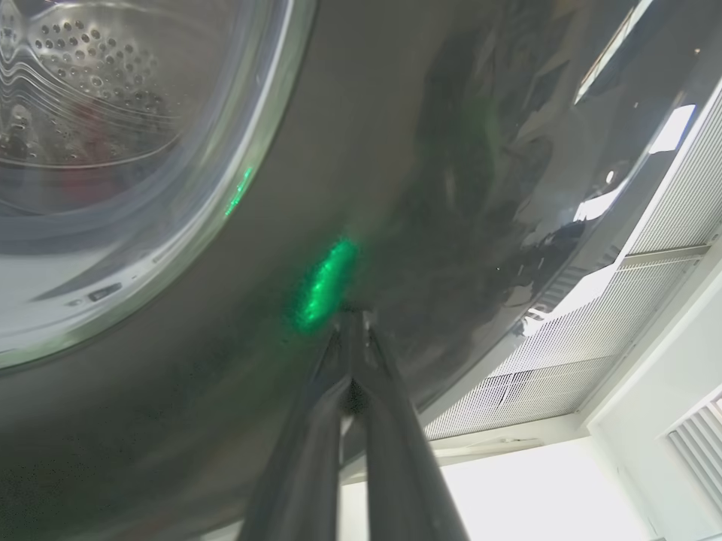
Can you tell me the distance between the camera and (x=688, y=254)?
1.74 metres

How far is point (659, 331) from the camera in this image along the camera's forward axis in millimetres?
2017

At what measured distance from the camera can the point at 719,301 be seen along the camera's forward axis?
1789mm

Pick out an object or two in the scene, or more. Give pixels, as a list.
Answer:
- perforated steel drum (73, 74)

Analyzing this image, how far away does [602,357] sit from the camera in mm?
2219

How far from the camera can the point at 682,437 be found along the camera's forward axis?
1938mm

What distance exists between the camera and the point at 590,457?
2.36m

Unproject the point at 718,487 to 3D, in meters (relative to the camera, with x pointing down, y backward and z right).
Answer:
(1.104, -1.741, 1.828)

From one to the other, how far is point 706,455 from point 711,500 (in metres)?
0.22

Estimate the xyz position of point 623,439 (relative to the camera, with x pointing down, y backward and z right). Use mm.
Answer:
(1085, -2263, 1678)

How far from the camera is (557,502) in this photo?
213.1cm

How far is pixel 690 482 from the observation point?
1868 mm
